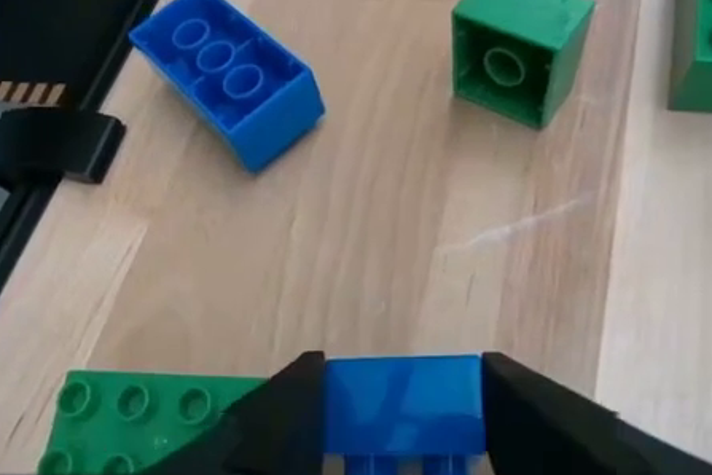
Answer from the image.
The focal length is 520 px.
Along the gripper's axis, how far is the longer blue block at (228,75) ahead of the jaws? Roughly is fine.
7 cm
what in-plane offset gets the end effector aligned with the longer blue block at (228,75) in the wrist cam view
Roughly is fine.
left 5 cm and up 6 cm
Are my finger tips less than 10 cm off from the green block at (144,421)? Reply YES or NO.
YES
you're the gripper. is the small blue block at (403,410) less than 3.2 cm from your fingertips? Reply YES or NO.
YES
